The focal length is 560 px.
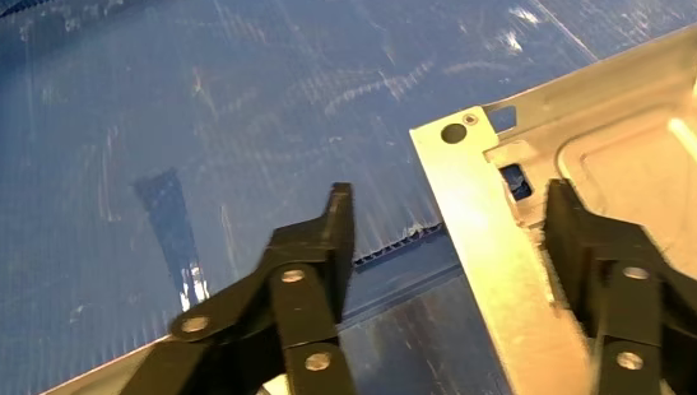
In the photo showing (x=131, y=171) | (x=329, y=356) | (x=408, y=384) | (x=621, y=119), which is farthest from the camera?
(x=131, y=171)

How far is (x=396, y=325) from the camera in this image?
0.166 metres

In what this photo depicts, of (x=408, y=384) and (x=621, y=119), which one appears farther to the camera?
(x=621, y=119)

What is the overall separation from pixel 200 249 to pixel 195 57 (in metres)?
0.099

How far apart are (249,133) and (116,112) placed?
0.062 metres

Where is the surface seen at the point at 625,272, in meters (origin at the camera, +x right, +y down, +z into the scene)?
(0.060, 0.016, 0.114)

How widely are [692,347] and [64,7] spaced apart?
311 mm

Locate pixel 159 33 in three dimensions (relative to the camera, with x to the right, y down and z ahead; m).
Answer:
(-0.086, -0.076, 0.269)

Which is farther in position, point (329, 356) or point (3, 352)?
point (3, 352)

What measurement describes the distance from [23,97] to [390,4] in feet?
0.544

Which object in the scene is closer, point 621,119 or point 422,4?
point 621,119

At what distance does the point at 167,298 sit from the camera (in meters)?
0.187

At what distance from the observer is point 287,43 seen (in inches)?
9.73

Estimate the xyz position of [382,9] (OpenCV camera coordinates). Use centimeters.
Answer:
(1.6, -8.5, 24.9)

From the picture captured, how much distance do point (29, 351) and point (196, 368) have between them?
4.40 inches

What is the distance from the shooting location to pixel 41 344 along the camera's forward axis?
0.187 meters

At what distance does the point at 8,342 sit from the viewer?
19.0cm

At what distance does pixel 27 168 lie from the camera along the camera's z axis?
232 millimetres

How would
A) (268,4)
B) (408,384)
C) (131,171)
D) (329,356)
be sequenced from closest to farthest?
(329,356) < (408,384) < (131,171) < (268,4)

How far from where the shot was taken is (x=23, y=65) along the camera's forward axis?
0.272m

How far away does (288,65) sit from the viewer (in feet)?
0.784

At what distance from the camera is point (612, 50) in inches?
8.29

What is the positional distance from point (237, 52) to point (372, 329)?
0.471ft
